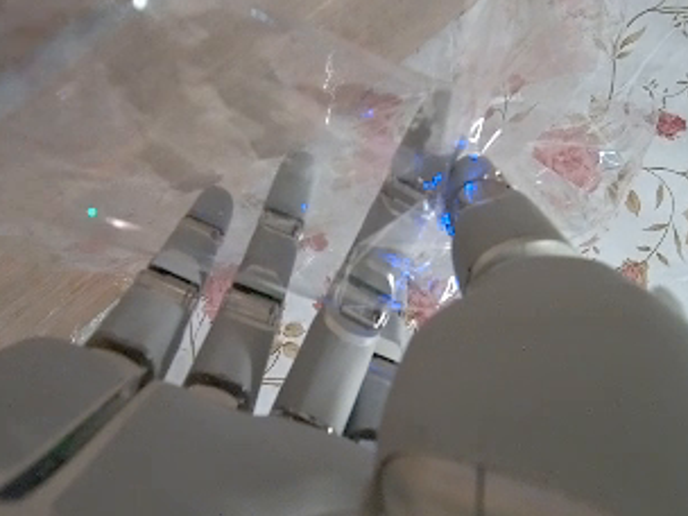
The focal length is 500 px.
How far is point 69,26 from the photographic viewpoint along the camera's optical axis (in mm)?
234

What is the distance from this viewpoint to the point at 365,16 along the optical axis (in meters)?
0.424

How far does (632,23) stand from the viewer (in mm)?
587

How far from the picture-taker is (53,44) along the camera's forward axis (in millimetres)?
235

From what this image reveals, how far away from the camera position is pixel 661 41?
581 millimetres

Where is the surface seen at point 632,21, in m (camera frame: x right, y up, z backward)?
(0.325, 0.244, -0.588)

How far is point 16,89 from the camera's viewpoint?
237mm

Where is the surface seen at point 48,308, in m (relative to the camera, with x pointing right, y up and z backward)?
(-0.235, -0.038, -0.397)

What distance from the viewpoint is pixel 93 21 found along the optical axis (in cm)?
24.2

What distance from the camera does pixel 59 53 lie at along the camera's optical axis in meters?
0.241

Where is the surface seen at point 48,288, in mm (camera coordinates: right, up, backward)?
(-222, -22, -376)

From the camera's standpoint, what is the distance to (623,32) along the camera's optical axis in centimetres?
58.5
